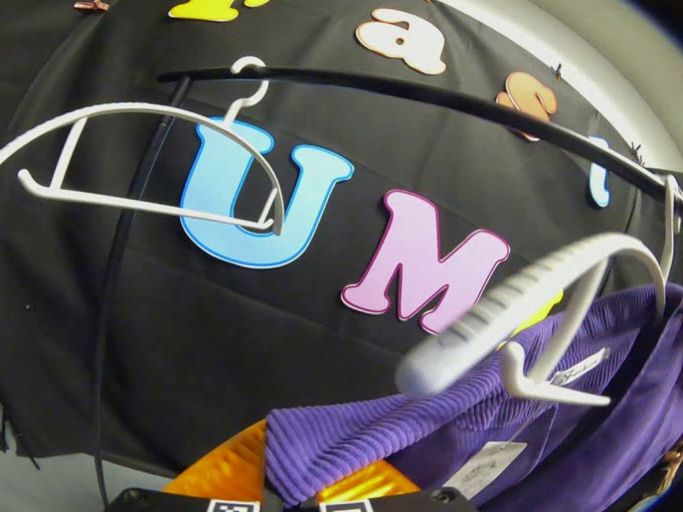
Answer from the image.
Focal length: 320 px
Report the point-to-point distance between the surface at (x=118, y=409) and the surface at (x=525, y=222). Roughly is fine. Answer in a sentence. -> The surface at (x=118, y=409) and the surface at (x=525, y=222) sit about 49 inches from each other.
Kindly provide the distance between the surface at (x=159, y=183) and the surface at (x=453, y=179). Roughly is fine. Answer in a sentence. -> Measured point to point, the surface at (x=159, y=183) and the surface at (x=453, y=179) are 26 inches apart.
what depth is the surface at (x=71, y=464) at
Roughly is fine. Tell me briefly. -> The depth at the surface at (x=71, y=464) is 20 inches.
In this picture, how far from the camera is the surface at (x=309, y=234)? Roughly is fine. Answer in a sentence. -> The surface at (x=309, y=234) appears at a camera distance of 26 inches.
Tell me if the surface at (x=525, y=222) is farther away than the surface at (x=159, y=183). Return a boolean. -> True
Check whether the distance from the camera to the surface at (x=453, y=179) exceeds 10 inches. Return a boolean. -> True
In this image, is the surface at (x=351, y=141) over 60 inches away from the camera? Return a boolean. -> False
